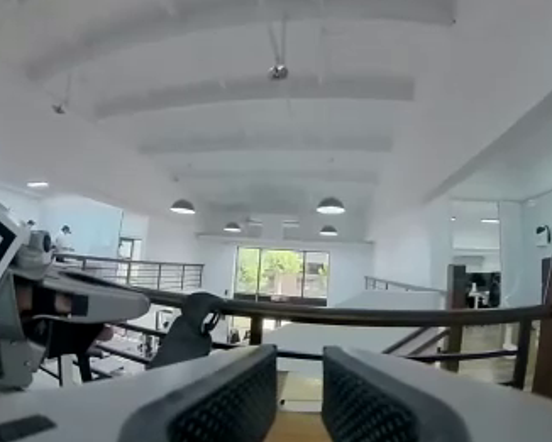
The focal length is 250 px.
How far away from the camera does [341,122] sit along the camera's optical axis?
13.247ft

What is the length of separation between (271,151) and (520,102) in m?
4.17

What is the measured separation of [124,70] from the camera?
311.0 cm

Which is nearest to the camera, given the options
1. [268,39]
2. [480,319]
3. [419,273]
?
[480,319]

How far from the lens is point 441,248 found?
3185mm

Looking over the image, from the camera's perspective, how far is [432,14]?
1.79 metres

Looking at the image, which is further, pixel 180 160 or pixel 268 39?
pixel 180 160

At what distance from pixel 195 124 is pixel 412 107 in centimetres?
360.8

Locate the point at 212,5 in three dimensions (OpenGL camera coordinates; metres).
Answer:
(-0.689, 2.177, -2.133)

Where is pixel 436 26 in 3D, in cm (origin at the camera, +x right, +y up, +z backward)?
(153.8, 193.3, -186.6)

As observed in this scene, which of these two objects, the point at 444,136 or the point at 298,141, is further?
the point at 298,141

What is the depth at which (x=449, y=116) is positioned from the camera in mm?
2125

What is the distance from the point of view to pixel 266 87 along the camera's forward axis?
3.44m

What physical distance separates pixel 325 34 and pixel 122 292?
10.311ft

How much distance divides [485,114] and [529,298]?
3.10m

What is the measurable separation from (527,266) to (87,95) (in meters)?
7.54

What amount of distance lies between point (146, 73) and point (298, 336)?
3.95 metres

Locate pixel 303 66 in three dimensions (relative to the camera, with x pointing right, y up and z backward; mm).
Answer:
(334, 1995, -2995)

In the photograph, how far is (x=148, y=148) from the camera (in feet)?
16.64

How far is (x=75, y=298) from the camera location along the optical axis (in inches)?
7.16

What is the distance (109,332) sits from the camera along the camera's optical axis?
236 millimetres

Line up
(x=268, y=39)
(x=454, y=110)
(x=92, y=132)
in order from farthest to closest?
(x=92, y=132) → (x=268, y=39) → (x=454, y=110)

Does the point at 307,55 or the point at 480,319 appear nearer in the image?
the point at 480,319
